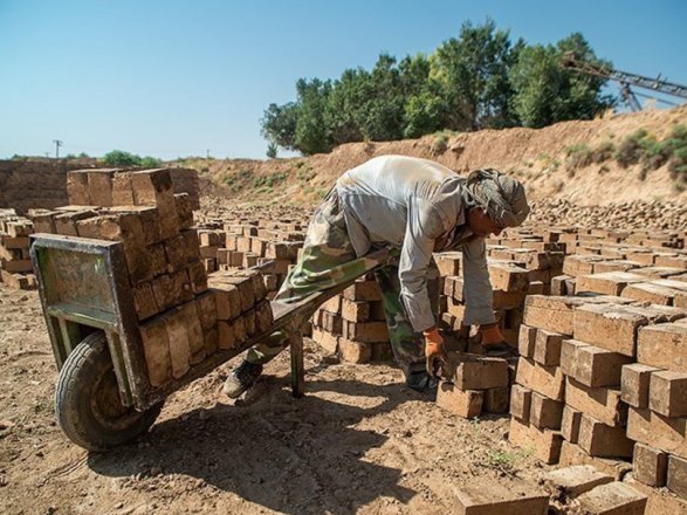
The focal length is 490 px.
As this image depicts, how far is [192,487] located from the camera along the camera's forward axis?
261 centimetres

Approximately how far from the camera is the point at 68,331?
293cm

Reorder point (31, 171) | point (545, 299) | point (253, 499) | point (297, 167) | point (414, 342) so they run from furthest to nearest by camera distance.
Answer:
point (297, 167) → point (31, 171) → point (414, 342) → point (545, 299) → point (253, 499)

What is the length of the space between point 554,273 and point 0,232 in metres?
9.08

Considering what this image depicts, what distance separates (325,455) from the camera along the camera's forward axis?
292cm

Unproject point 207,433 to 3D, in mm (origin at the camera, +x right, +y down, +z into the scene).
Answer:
(-883, 1146, 3168)

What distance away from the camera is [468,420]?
11.1 ft

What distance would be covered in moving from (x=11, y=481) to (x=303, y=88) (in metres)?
53.1

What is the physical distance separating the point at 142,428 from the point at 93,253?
46.7 inches

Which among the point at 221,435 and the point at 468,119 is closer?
the point at 221,435

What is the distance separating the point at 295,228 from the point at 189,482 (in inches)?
214

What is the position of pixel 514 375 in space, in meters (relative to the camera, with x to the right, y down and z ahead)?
(1.26, 0.87, 3.57)

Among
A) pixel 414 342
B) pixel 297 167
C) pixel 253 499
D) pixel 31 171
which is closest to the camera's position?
pixel 253 499

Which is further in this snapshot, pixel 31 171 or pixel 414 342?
pixel 31 171

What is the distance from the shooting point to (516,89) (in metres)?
33.5

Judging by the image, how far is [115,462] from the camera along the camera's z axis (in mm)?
2832

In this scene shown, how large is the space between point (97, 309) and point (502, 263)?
3.15 m

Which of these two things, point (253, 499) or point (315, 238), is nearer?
point (253, 499)

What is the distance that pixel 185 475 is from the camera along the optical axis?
2703mm

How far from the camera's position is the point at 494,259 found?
481cm

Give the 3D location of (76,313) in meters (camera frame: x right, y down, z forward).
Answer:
(-1.53, 0.32, 2.79)

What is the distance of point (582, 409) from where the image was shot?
8.78 ft

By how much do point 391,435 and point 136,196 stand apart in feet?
7.17
